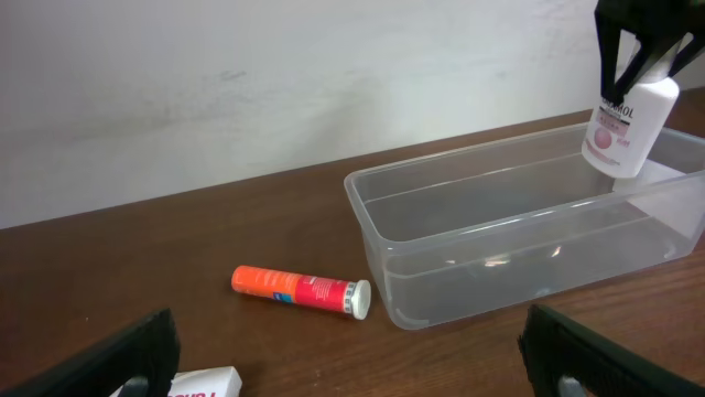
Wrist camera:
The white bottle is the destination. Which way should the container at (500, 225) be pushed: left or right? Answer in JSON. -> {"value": "right"}
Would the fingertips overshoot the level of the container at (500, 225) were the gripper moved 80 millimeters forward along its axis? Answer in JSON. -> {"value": false}
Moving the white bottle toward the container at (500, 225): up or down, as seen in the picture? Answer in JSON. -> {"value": "down"}
